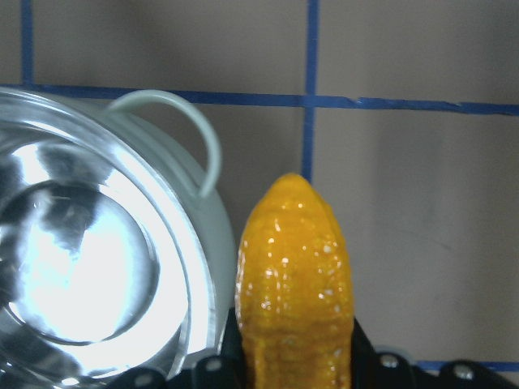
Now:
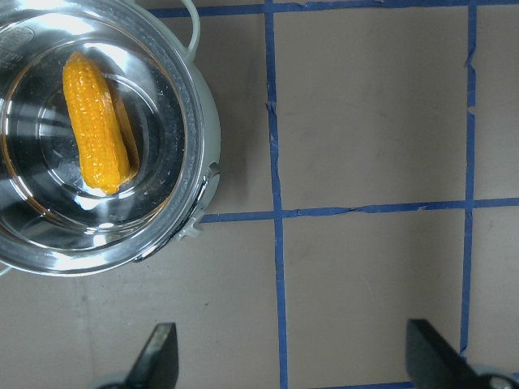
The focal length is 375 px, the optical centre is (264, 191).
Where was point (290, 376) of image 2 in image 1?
out of view
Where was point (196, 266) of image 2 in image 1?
out of view
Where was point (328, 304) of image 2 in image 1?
out of view
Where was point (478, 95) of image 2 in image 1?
out of view
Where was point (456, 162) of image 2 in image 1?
out of view
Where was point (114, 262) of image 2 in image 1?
out of view
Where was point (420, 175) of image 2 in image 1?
out of view
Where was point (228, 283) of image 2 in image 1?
out of view
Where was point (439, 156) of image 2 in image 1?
out of view
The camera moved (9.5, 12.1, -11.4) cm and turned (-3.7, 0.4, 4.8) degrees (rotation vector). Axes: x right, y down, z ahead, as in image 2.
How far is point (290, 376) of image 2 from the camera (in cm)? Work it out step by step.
In image 1: out of view, so can't triangulate
Estimated depth ≈ 48.3 cm
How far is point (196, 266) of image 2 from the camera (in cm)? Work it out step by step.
In image 1: out of view, so can't triangulate
Estimated depth ≈ 45.9 cm
